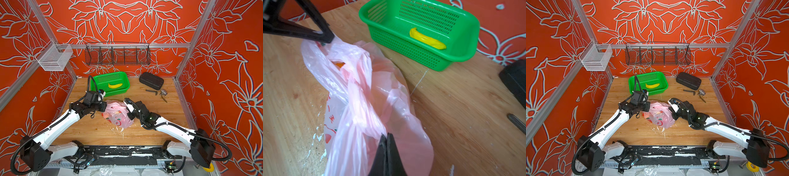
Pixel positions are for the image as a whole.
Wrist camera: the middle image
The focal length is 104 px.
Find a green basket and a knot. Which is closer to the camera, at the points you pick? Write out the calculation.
Green basket: pixel (467, 38), depth ~ 33.7 cm
Knot: pixel (360, 100), depth ~ 10.5 cm
Depths: 10.5 < 33.7
Closer: knot
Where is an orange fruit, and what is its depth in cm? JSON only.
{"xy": [338, 64], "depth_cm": 14.6}
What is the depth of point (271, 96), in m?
0.283
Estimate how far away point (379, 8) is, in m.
0.425
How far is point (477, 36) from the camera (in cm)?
30.5
